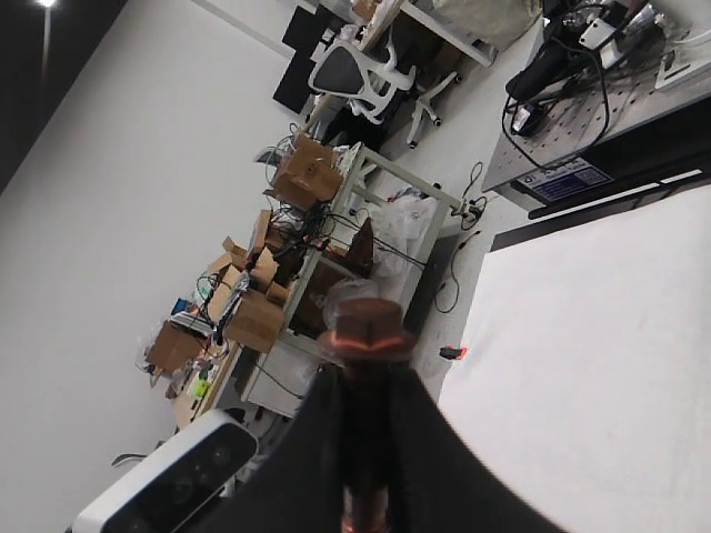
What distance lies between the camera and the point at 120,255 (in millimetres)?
4102

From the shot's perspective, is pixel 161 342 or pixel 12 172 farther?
pixel 12 172

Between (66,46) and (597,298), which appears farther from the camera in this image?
(66,46)

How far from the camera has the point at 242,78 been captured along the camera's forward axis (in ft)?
15.824

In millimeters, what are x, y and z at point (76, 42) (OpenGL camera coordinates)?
(-2277, 1602, -4395)

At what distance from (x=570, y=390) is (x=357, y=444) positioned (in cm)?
53.0

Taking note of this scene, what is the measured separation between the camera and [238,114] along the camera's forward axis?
4.779m

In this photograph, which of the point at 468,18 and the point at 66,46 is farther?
the point at 66,46

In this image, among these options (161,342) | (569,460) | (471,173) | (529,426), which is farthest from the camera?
(161,342)

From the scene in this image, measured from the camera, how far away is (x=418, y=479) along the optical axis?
0.076 meters

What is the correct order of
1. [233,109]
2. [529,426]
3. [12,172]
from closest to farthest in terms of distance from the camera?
[529,426]
[12,172]
[233,109]

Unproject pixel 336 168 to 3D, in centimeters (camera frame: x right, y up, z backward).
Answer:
(-13.2, 37.7, -271.0)

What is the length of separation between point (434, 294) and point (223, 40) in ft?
10.792

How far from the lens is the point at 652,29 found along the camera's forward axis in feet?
1.994

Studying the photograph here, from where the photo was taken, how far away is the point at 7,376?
3665 mm

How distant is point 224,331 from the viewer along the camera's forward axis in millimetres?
2323

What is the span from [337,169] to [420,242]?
0.554 meters

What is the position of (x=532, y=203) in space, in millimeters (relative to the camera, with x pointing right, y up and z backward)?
(268, 64, -868)

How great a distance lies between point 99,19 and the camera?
4507mm

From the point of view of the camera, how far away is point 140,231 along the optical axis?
13.767 feet

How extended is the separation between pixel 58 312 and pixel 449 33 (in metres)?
3.266

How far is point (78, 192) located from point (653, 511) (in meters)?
4.398

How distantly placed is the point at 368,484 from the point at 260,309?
2295 millimetres
